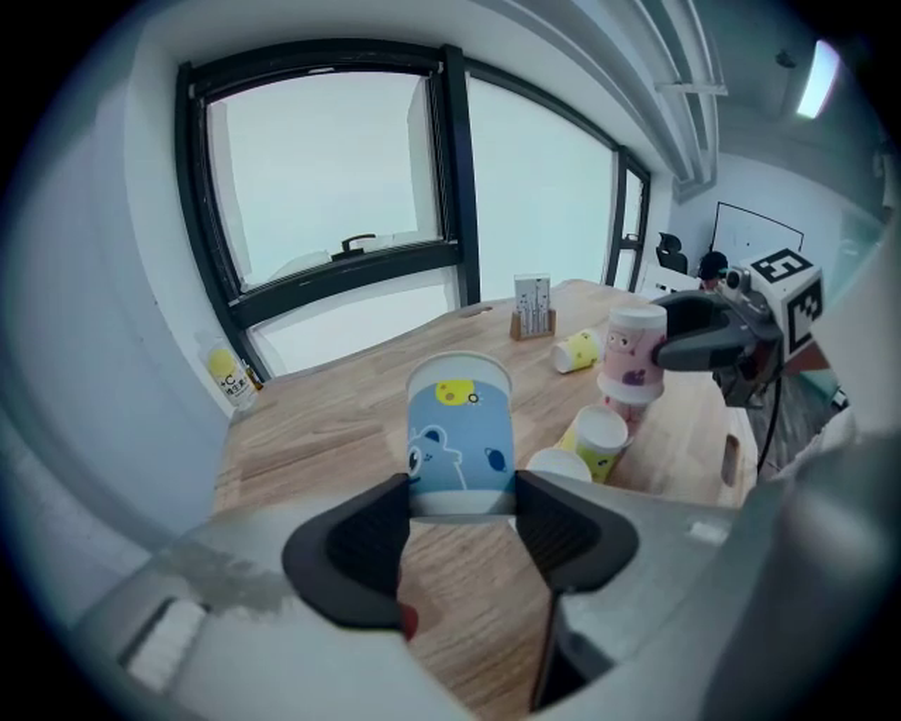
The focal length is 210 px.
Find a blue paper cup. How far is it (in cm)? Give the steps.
Position in the image: (462, 423)
Opposite edges: (407, 434), (513, 434)
Apparent size = 513 - 407 = 106 px
Real size ≈ 5.2 cm
Distance = focal length · real size / apparent size = 210 · 5.2 / 106 = 10.3 cm
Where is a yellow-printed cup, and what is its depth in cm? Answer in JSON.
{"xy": [603, 441], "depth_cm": 16.6}
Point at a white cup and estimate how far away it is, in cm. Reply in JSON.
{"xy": [561, 465], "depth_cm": 15.6}
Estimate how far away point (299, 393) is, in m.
0.39
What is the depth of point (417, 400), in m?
0.11
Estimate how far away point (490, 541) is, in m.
0.17
